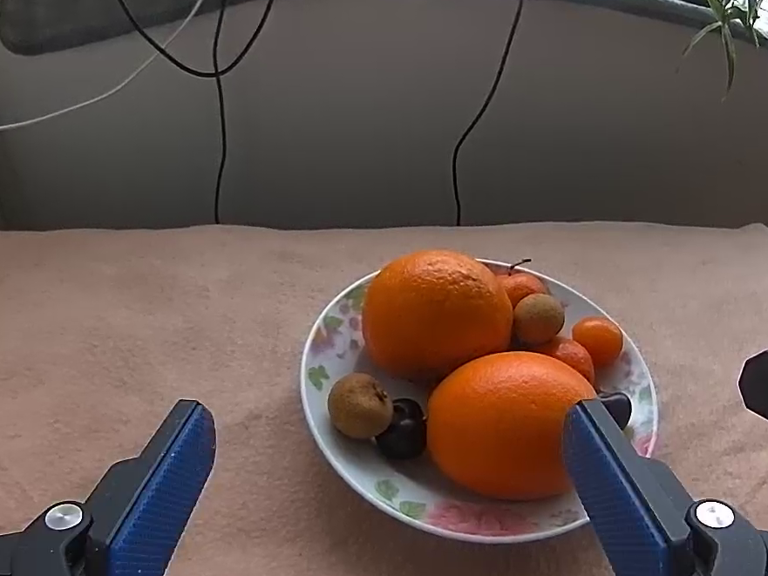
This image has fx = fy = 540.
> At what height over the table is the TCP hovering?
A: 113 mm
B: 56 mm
A
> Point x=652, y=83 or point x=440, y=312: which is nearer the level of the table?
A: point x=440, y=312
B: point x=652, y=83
A
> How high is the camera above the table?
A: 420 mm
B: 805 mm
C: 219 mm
C
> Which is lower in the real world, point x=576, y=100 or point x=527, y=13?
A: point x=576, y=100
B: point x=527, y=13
A
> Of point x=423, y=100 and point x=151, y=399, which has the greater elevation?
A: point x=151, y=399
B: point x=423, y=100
B
